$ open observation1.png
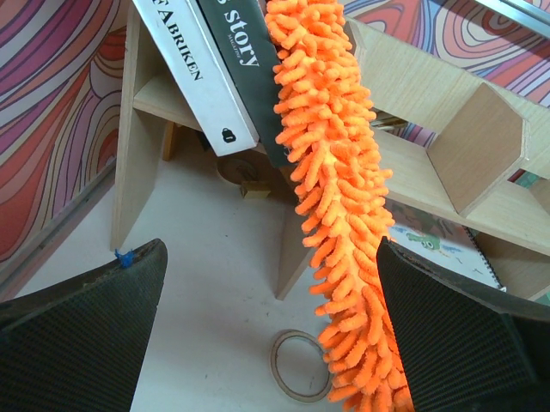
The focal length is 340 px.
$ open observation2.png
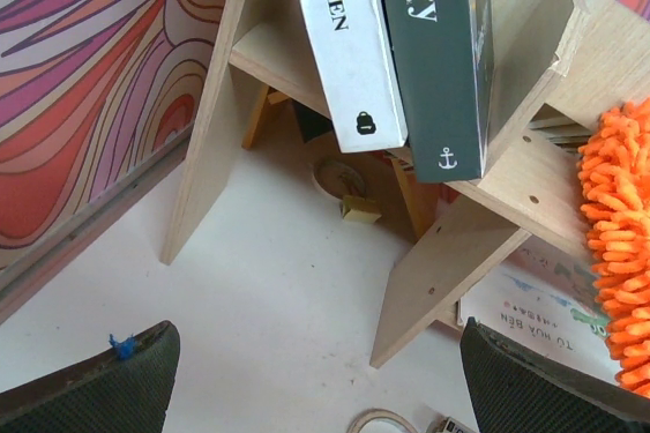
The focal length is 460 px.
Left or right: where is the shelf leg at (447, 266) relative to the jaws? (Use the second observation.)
right
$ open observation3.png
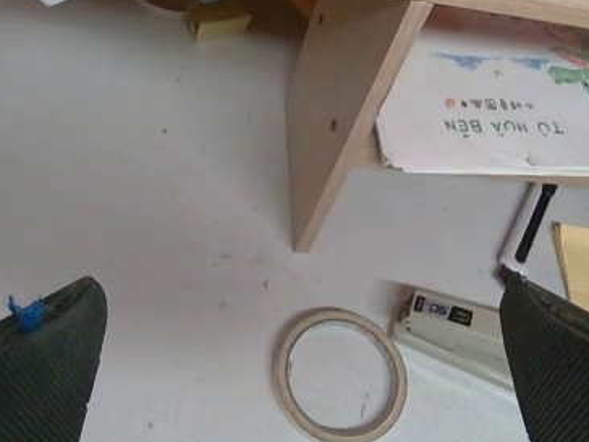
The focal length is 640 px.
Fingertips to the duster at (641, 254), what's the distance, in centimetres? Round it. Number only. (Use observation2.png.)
26
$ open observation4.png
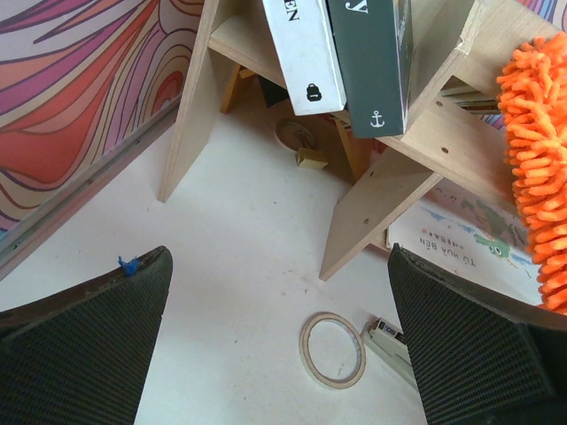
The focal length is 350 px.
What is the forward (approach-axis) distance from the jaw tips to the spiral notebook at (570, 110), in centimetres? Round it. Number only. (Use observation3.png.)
25
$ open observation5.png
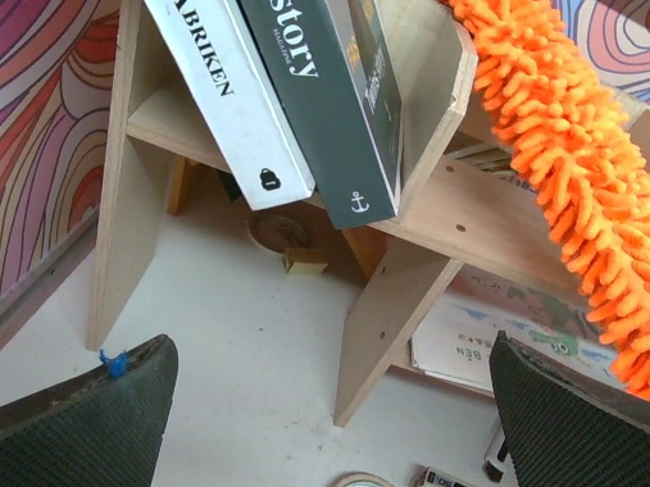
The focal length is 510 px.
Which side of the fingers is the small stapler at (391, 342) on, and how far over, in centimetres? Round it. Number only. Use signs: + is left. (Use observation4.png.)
-14
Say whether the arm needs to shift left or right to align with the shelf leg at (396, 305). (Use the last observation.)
right
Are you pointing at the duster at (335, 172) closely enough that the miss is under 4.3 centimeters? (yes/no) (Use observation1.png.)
no
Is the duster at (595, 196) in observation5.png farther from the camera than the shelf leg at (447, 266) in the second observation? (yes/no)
no
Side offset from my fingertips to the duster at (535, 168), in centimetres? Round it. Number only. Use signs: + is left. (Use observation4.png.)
-21
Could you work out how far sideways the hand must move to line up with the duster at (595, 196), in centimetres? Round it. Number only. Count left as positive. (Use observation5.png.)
-16
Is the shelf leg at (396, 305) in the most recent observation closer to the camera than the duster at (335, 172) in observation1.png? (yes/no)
no
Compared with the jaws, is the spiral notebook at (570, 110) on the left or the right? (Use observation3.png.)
right
